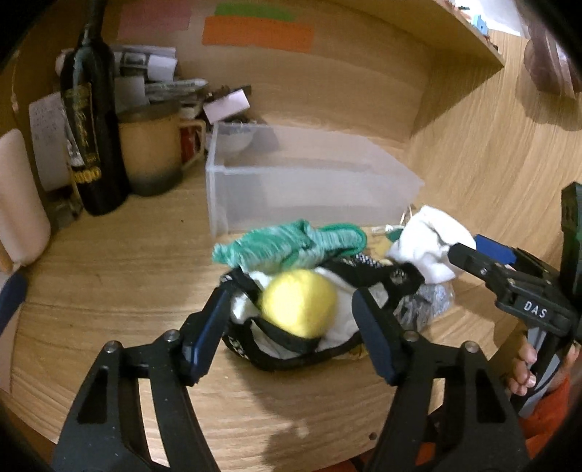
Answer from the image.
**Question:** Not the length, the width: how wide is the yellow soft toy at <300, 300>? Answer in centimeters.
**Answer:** 4.3 centimeters

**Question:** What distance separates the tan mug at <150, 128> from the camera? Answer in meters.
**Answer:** 0.197 meters

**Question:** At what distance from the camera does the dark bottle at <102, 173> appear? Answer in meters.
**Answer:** 0.184 meters

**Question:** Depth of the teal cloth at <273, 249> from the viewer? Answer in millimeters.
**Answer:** 134 millimeters

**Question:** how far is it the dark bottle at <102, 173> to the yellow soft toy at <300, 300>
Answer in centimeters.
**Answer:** 25.7 centimeters

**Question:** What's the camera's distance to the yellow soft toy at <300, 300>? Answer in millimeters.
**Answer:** 115 millimeters

